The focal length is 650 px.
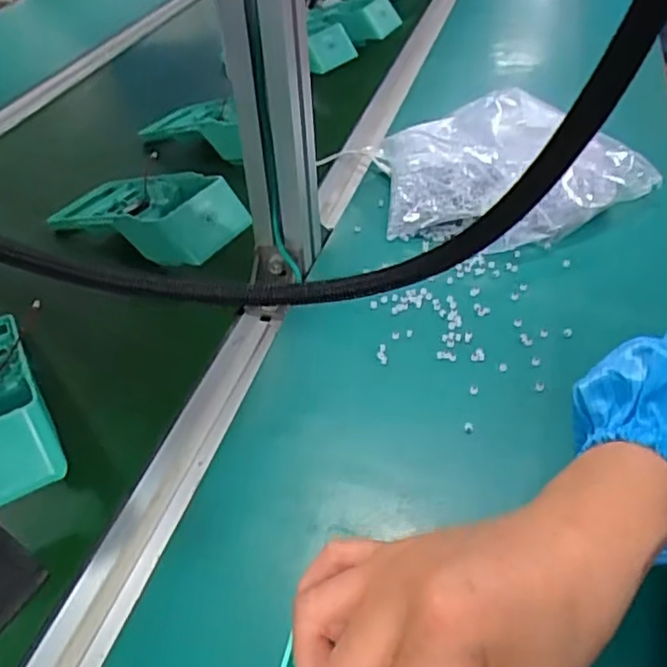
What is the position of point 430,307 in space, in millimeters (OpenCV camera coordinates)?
(74, -20, 494)

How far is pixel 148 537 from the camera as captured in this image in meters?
0.362

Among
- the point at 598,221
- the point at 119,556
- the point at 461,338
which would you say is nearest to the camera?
the point at 119,556

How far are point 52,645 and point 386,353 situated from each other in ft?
0.861

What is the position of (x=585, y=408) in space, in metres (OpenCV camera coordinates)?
(0.125, 0.037, 0.322)

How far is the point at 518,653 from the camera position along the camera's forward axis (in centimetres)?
22.1

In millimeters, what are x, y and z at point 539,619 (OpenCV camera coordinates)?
(71, 99, 226)

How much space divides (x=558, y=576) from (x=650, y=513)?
52 millimetres

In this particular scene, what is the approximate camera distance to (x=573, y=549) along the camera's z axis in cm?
24.2

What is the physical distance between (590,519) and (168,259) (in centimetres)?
38.3

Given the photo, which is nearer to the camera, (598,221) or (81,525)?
(81,525)

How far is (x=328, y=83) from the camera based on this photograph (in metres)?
0.823

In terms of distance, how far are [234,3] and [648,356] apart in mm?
302

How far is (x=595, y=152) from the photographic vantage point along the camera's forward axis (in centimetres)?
59.6

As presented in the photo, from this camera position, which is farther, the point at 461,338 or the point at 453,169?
the point at 453,169

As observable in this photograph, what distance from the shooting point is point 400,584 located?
24.1 cm

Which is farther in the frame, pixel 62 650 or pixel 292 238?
pixel 292 238

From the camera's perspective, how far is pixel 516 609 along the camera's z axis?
226 millimetres

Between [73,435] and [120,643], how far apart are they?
14.7cm

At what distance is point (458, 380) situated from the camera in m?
0.441

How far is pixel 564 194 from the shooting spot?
1.776 feet

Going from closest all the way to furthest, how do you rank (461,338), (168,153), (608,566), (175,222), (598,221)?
(608,566)
(461,338)
(175,222)
(598,221)
(168,153)

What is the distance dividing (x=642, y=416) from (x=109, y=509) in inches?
11.73
